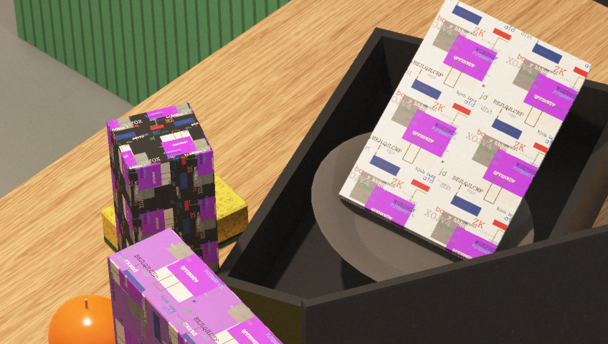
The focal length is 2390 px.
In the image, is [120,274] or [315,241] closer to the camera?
[120,274]

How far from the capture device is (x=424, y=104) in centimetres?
213.3

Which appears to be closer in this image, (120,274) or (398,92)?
(120,274)

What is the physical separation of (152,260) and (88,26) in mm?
1741

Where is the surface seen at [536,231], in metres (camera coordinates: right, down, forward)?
(0.213, 0.054, 2.196)

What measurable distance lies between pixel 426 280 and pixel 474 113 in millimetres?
632

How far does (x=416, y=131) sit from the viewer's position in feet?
6.972

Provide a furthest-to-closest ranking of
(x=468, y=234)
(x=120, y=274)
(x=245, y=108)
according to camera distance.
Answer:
(x=245, y=108) > (x=468, y=234) > (x=120, y=274)

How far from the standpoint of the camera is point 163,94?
92.76 inches

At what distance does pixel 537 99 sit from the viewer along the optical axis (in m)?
2.131

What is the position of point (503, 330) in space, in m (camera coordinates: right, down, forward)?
(0.131, 0.104, 1.567)

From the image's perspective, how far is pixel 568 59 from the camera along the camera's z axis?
2142mm

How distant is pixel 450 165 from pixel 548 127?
0.307ft

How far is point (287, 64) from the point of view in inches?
94.04

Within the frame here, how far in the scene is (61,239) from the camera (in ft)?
7.223

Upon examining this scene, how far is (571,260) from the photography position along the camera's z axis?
1.546 meters

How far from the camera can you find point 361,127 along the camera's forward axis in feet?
7.575

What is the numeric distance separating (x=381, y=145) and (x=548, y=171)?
21.2 cm

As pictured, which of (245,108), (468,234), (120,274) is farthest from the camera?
(245,108)

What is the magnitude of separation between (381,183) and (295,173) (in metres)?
0.090

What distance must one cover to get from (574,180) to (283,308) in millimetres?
361

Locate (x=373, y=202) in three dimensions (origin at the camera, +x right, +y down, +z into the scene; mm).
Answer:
(61, 27, 2106)

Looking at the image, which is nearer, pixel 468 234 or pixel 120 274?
pixel 120 274
